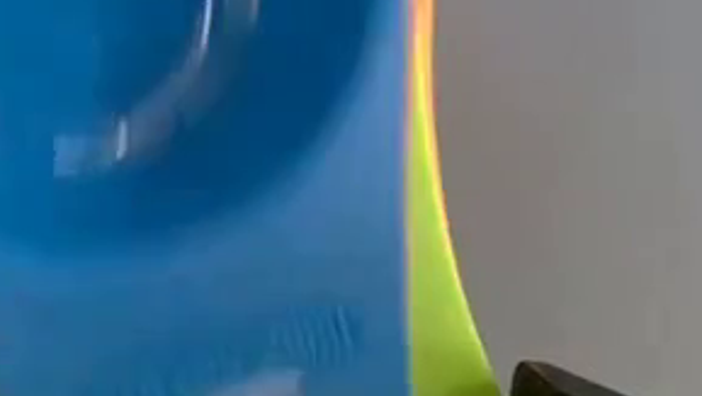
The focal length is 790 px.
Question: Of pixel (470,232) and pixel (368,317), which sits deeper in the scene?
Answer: The farther one is pixel (470,232).

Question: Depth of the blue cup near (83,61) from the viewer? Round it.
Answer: Roughly 8 cm from the viewpoint.

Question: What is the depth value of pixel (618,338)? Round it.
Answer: Close to 16 cm.

